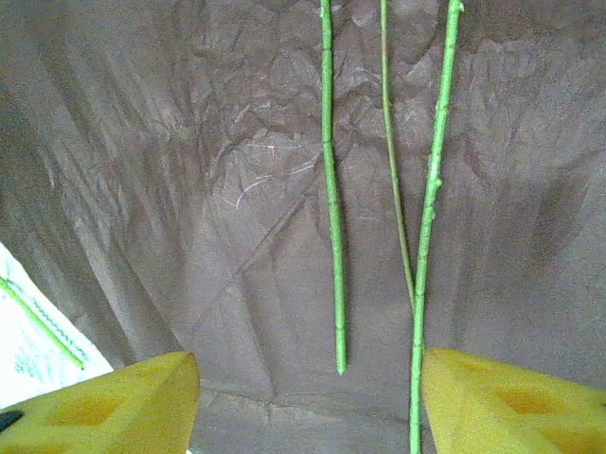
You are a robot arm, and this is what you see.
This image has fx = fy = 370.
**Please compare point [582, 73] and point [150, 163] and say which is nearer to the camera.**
point [582, 73]

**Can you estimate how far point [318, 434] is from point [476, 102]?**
22.9 centimeters

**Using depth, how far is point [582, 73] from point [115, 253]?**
30.9 centimeters

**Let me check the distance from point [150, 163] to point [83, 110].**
6.8 centimeters

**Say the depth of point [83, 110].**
26.6 centimeters

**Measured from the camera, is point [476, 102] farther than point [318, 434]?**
no

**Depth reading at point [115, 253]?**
28.0 centimeters

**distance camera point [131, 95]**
25.0 centimeters

